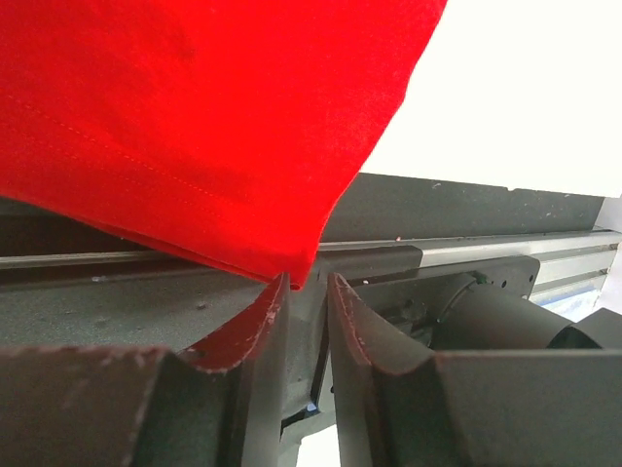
point <504, 136> distance from lens ... 0.215 m
camera-to-point <197, 321> distance ... 0.139 m
depth of point <537, 183> ... 0.258 m
point <300, 83> distance from lens ... 0.131 m
depth of point <197, 310> ... 0.138 m
straight-line distance point <504, 136> to point <197, 321> ... 0.191 m
distance point <537, 183> to point <393, 250> ... 0.134 m
sensor-to-point <472, 377> distance ... 0.032 m
